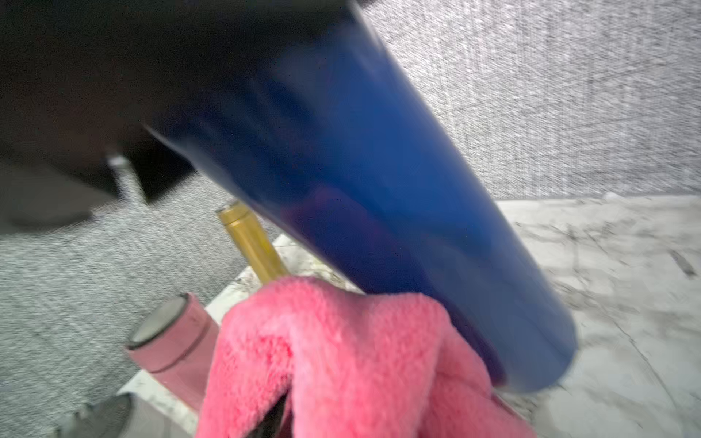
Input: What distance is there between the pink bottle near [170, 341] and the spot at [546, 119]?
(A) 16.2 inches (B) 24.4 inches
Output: B
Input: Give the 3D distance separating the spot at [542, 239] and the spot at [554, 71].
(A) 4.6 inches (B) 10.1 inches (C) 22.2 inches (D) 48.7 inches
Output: B
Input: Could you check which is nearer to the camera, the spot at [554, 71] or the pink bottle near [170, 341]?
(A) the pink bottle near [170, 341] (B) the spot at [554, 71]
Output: A
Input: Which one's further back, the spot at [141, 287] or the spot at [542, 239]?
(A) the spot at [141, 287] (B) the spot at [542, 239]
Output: A
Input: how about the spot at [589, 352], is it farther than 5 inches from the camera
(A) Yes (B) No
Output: A
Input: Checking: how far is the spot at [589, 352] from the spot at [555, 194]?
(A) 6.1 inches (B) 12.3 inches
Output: B
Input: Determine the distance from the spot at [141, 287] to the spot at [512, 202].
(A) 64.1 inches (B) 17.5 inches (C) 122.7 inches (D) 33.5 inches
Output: D
